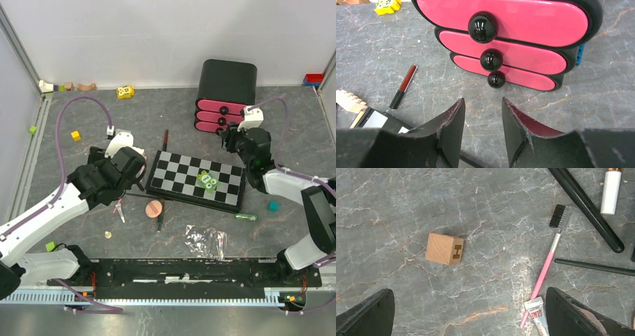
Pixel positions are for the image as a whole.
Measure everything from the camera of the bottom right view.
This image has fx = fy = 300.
Input: can u tell if the black makeup brush at (562, 170) is left or right of gripper
Output: right
Input: distance from camera to the black makeup brush at (562, 170), in cm? Leave out the unit.
Output: 29.3
